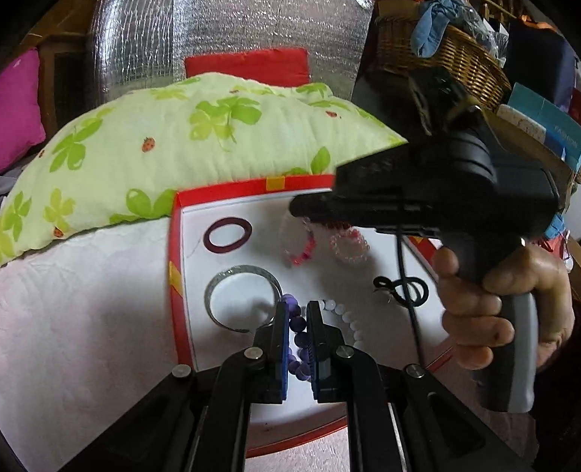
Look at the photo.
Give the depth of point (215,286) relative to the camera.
7.5 inches
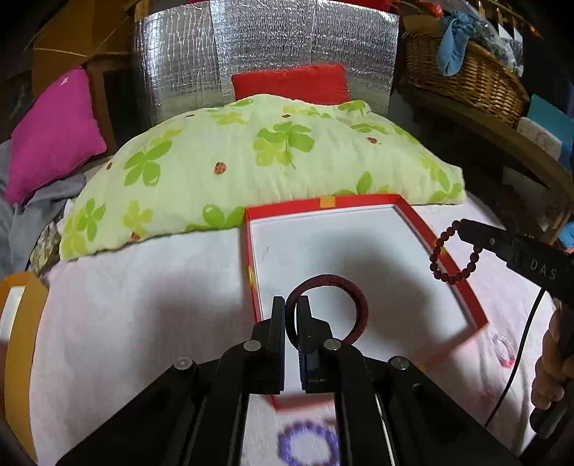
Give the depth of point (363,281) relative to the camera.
10.1 inches
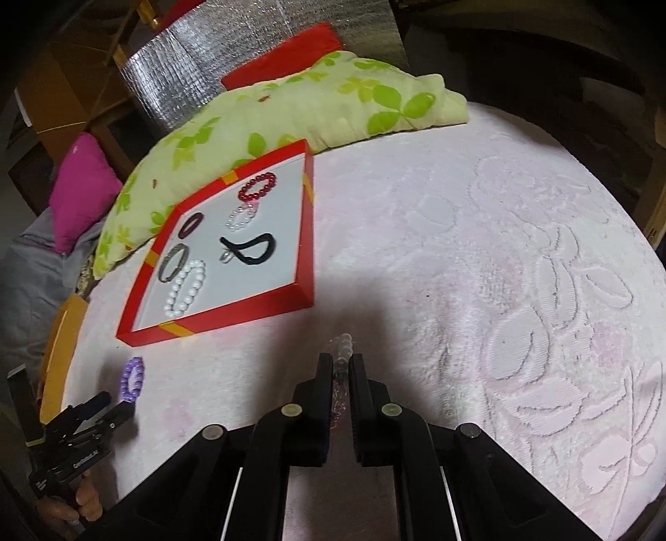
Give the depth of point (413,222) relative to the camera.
8.4 inches
